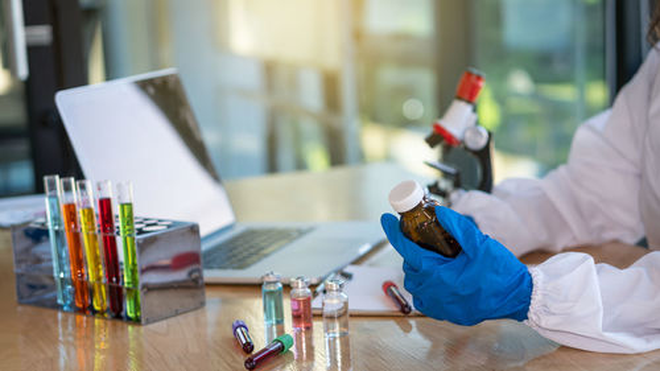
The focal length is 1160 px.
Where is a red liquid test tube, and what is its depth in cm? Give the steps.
Position in the image: (110, 247)
Endpoints: (103, 181), (118, 316)
Size in the image = √((118 - 103)² + (316 - 181)²) = 136 px
Physical size ≈ 14.2 cm
Depth = focal length × physical size / size in the image = 1160 × 14.2 / 136 = 121.1 cm
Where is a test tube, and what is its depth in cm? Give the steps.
Position in the image: (128, 248)
Endpoints: (124, 182), (133, 320)
Size in the image = √((133 - 124)² + (320 - 182)²) = 138 px
Physical size ≈ 14.3 cm
Depth = focal length × physical size / size in the image = 1160 × 14.3 / 138 = 120.2 cm
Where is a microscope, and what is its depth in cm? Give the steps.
Position in the image: (462, 143)
Endpoints: (448, 203), (467, 69)
Size in the image = √((467 - 448)² + (203 - 69)²) = 135 px
Physical size ≈ 17.4 cm
Depth = focal length × physical size / size in the image = 1160 × 17.4 / 135 = 149.5 cm
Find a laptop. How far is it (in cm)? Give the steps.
Position in the image: (190, 182)
Endpoints: (64, 90), (325, 275)
Size in the image = √((325 - 64)² + (275 - 90)²) = 320 px
Physical size ≈ 41.1 cm
Depth = focal length × physical size / size in the image = 1160 × 41.1 / 320 = 149.0 cm
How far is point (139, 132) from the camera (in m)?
1.483
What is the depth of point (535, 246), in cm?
142.4
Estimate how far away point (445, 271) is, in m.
1.078
